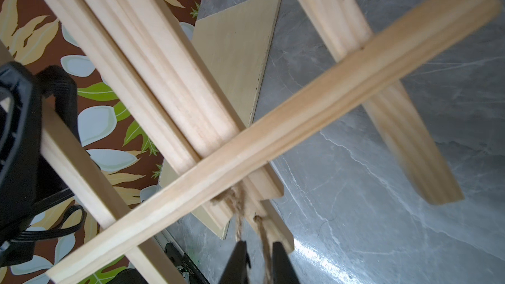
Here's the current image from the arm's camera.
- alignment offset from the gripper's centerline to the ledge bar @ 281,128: Right 1 cm and up 6 cm.
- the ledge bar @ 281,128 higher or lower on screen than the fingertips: Higher.
